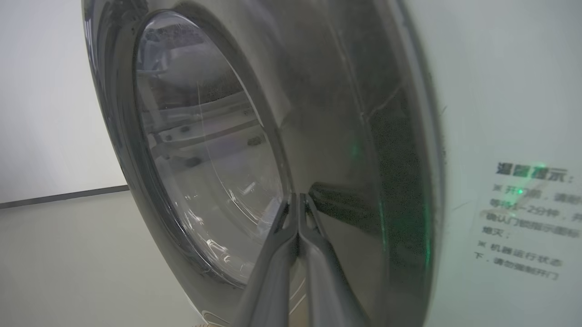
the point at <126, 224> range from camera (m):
0.977
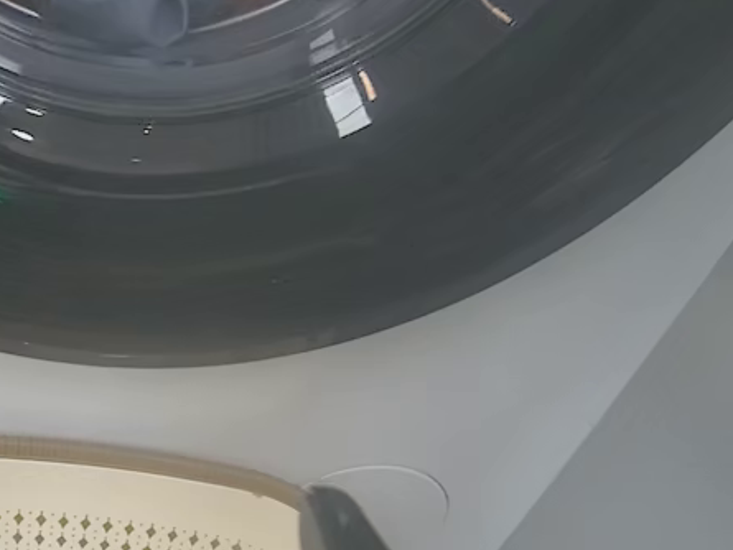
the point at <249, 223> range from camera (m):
0.316
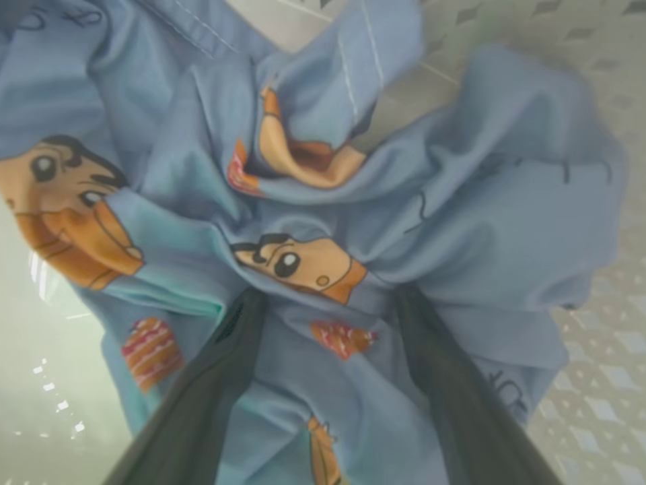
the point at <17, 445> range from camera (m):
0.138
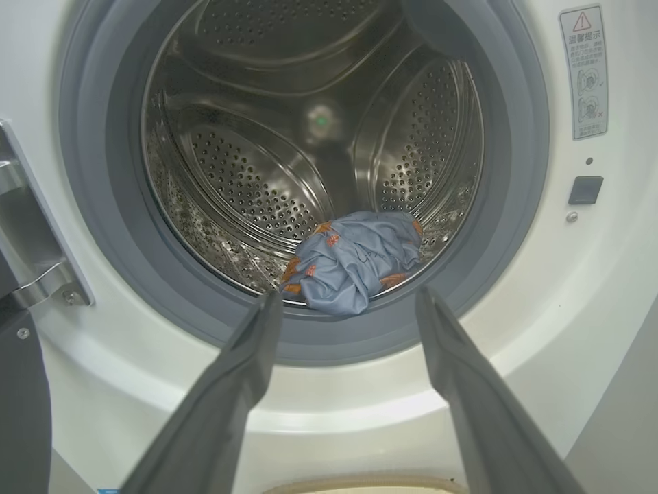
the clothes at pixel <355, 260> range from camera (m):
0.360
